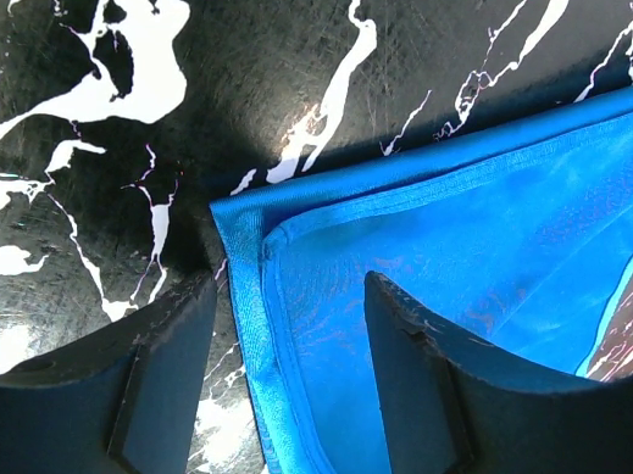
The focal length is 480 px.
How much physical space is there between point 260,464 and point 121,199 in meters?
0.163

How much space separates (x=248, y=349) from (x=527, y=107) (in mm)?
133

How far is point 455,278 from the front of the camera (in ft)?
0.675

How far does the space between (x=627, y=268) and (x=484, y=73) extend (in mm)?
196

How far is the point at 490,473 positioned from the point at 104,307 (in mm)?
114

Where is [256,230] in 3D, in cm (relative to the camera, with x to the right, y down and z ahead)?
(-1.8, -0.2, 14.2)

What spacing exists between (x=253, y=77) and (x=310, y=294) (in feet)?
0.258

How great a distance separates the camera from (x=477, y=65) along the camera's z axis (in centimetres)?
15.2

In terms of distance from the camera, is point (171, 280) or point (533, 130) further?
point (533, 130)

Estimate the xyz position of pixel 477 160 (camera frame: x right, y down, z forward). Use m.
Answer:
(0.056, -0.027, 0.167)

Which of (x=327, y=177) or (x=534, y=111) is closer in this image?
(x=327, y=177)

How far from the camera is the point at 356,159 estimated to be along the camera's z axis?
151 millimetres

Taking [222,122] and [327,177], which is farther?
[327,177]

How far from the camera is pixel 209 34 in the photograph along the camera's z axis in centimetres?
10.9

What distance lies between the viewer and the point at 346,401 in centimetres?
21.6

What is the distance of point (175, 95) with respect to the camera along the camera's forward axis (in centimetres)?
11.3

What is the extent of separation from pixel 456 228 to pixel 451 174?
1.18 inches

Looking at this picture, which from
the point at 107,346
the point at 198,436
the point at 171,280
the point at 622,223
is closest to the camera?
the point at 107,346

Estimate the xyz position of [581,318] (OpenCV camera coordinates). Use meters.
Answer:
(0.157, 0.048, 0.289)

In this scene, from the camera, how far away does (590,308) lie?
0.289 m

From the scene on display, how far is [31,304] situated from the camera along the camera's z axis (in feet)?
0.415

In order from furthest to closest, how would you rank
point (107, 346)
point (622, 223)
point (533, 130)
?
point (622, 223) → point (533, 130) → point (107, 346)

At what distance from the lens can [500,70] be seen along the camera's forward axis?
0.158 m
